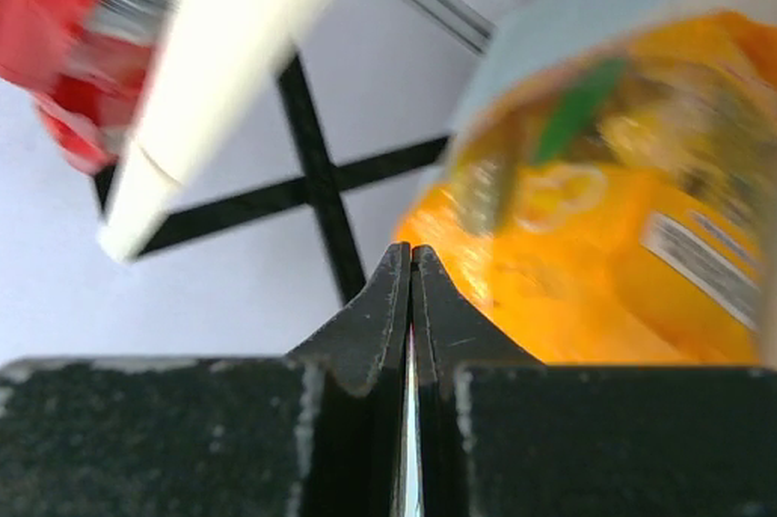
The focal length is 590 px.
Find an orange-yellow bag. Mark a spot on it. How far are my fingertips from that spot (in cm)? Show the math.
Where the fingertips would meet: pixel (405, 254), depth ≈ 14.9 cm
Orange-yellow bag: pixel (598, 213), depth ≈ 18.4 cm
Forward = object depth − fingertip depth = 18.4 − 14.9 = 3.5 cm
Right of the fingertips ≈ 6.1 cm
Down from the fingertips ≈ -0.9 cm
Total distance = √(forward² + right² + down²) = √(3.5² + 6.1² + (-0.9)²) = 7.1 cm
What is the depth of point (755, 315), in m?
0.183
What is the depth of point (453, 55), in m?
0.710
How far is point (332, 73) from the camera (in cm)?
64.6
